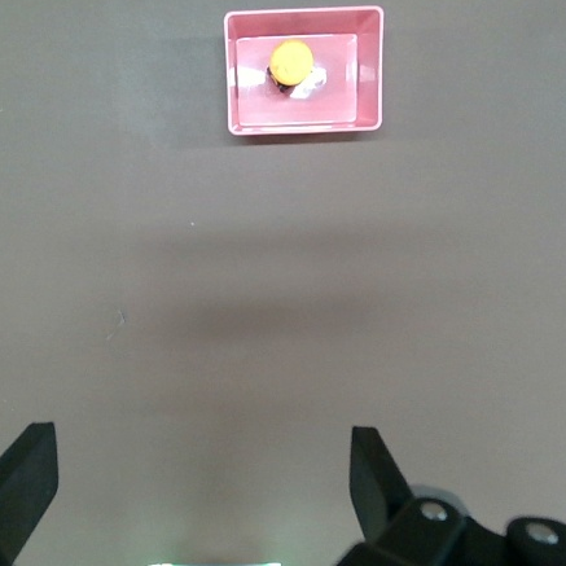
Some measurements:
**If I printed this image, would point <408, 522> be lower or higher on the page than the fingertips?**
lower

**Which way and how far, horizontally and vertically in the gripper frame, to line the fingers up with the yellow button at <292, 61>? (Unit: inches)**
right: 2.3; up: 7.9

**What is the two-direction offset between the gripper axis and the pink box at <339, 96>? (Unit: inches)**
right: 4.7; up: 7.3

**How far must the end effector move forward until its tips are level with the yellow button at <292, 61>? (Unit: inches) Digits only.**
12.1

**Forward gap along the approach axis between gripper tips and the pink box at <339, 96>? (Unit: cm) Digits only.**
39.1

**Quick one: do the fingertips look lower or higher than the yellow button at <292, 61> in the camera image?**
lower

